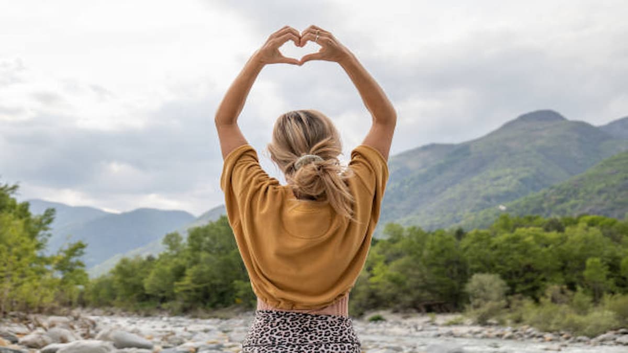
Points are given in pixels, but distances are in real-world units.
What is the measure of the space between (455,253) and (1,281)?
29147 mm

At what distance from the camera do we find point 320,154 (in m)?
2.01

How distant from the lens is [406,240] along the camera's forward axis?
1574 inches

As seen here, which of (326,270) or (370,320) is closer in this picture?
(326,270)

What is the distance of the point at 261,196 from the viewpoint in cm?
196

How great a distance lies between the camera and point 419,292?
34.2m

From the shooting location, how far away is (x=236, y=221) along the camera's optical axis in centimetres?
211

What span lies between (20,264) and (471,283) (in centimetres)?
2451

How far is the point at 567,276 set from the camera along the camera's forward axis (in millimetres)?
32312

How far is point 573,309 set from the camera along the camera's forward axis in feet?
80.2

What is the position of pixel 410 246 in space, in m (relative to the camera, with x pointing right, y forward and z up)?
(7.30, 39.03, -5.30)

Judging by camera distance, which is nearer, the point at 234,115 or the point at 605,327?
the point at 234,115

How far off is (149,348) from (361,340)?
406 inches

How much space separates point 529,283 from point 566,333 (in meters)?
12.6

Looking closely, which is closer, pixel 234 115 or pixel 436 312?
pixel 234 115

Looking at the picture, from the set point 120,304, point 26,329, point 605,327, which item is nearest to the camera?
point 26,329

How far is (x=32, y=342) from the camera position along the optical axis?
28.5ft

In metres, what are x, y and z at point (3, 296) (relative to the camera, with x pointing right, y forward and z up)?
(-7.27, 12.09, -2.81)

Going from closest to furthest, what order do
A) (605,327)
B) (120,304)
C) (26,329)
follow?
(26,329), (605,327), (120,304)

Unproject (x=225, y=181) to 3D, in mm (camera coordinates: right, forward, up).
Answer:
(-368, 2143, -22)

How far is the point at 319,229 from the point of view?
1910 mm

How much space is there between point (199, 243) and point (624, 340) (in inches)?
1367

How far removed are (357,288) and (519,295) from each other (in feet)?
37.9
